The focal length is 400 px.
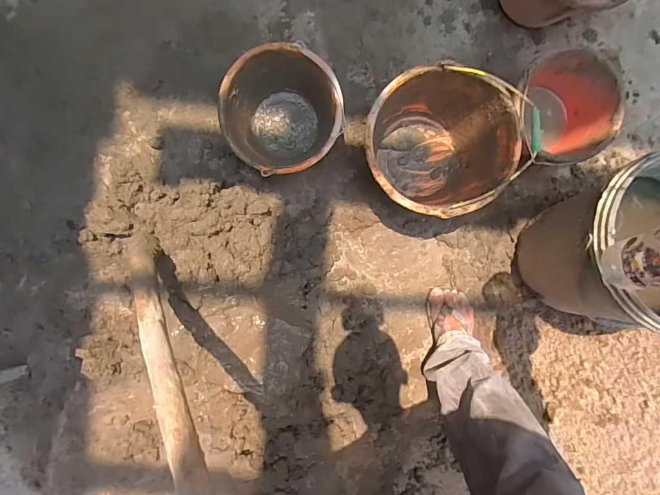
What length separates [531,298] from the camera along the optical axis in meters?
0.956

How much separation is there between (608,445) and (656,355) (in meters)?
0.228

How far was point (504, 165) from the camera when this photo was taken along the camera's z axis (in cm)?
82.0

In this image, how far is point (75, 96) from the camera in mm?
939

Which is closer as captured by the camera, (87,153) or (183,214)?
(183,214)

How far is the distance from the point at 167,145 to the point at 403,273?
63.5 centimetres

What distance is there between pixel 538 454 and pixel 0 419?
3.641 feet

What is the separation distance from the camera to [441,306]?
37.19 inches

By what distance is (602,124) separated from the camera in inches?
34.17

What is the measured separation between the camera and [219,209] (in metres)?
0.876

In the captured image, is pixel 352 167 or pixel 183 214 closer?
pixel 183 214

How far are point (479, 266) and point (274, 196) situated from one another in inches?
20.56

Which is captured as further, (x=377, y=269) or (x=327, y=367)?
(x=377, y=269)

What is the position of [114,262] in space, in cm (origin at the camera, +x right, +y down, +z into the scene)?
(-49.6, 3.3, 92.1)

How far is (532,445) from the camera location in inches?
24.65

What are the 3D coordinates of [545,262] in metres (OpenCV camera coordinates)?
(0.452, 0.032, 0.840)

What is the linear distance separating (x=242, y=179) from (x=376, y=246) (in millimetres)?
354

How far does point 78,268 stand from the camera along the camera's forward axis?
3.019 feet

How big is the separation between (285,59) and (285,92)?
0.069m

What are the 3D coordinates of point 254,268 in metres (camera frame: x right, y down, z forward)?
(-0.156, 0.043, 0.831)

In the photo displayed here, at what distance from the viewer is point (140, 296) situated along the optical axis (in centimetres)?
68.1
